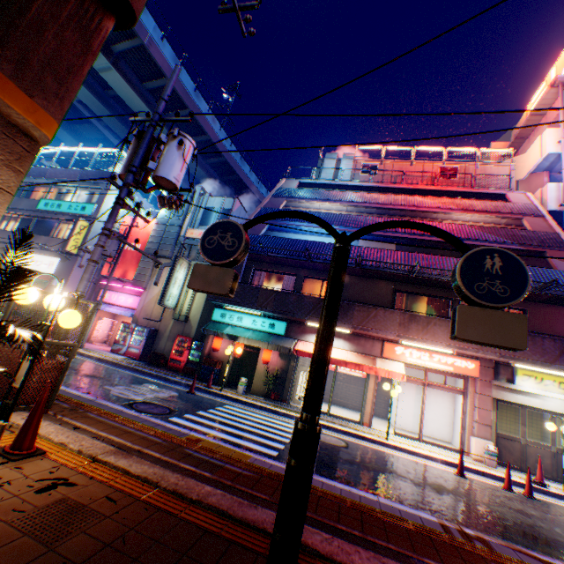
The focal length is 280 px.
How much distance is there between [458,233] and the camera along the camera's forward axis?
52.3 feet

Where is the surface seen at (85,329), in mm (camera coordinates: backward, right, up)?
(-5758, -4021, -963)

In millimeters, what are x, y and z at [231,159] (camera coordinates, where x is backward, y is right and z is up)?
(-36938, -6637, 15987)

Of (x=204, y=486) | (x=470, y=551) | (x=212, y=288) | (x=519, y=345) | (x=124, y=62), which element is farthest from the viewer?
(x=124, y=62)

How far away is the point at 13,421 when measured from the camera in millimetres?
4254

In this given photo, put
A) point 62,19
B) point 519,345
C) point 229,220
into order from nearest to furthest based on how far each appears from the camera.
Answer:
1. point 519,345
2. point 229,220
3. point 62,19

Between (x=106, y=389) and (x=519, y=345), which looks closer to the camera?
(x=519, y=345)

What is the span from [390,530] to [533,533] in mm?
4443

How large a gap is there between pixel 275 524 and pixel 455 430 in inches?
632

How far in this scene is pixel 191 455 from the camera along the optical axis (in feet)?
17.1

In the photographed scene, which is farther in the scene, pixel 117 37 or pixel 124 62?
pixel 124 62

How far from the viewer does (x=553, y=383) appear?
11.7 meters

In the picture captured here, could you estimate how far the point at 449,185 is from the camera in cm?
2095

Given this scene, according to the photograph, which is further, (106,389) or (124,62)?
(124,62)

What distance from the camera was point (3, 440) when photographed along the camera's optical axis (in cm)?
373

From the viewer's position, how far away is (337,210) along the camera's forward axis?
837 inches

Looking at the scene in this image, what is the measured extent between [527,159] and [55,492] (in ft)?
102

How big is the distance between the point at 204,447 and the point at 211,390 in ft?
25.2

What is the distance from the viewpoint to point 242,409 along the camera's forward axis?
11484mm

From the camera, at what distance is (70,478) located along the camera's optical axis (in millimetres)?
3250

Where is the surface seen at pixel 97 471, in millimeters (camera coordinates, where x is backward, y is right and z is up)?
(-3520, -2304, -2359)

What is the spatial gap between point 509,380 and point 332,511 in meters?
12.0

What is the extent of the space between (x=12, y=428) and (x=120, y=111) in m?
37.8
